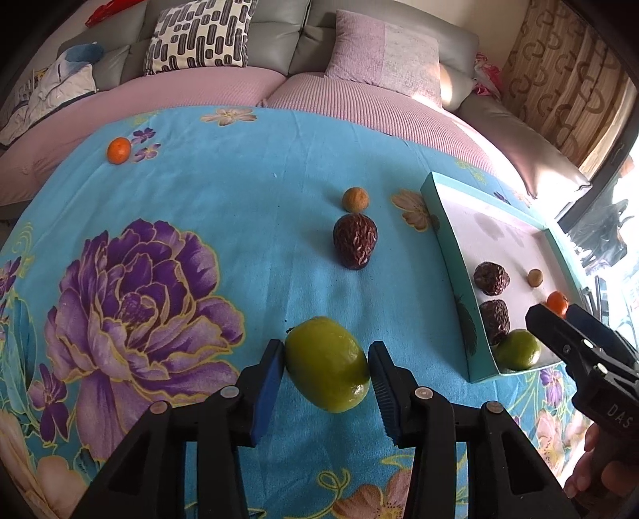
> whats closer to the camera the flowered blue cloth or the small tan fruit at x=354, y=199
The flowered blue cloth.
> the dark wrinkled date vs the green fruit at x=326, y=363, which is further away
The dark wrinkled date.
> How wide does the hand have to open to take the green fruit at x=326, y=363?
3.7 cm.
